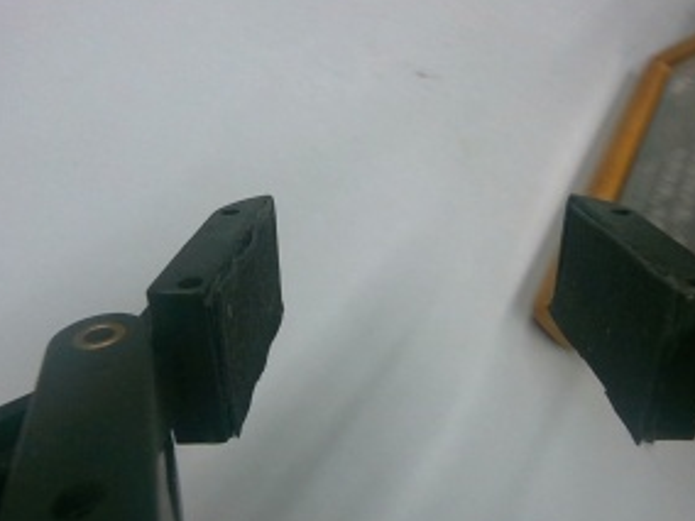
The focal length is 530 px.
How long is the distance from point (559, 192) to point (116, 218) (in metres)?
0.168

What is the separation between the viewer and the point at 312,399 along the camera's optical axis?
156mm

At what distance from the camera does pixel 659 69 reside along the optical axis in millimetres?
251

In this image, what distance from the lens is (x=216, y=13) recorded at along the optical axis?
0.732 feet

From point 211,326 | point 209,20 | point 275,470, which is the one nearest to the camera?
point 211,326

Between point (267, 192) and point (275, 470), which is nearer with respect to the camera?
point (275, 470)

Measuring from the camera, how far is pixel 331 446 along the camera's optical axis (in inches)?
5.96

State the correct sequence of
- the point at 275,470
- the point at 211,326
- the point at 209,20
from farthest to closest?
the point at 209,20 → the point at 275,470 → the point at 211,326

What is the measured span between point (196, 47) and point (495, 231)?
0.448 ft

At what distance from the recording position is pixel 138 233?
17.0 cm

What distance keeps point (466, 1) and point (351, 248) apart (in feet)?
0.536

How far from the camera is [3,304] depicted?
15.2 centimetres

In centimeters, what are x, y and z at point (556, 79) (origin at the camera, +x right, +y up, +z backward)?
(10.3, 8.9, -25.3)

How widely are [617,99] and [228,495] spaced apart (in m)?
0.247

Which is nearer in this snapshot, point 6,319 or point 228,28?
point 6,319

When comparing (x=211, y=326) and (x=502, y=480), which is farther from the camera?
(x=502, y=480)

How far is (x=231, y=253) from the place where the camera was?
8.2 centimetres

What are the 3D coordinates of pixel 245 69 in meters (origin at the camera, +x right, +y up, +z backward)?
(-0.039, 0.075, -0.212)

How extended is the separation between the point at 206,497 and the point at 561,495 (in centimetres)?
10.4

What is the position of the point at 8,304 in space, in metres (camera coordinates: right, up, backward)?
(-0.093, -0.012, -0.152)

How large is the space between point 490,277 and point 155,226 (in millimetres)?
115

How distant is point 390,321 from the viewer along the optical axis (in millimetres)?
173

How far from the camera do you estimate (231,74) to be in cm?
20.9
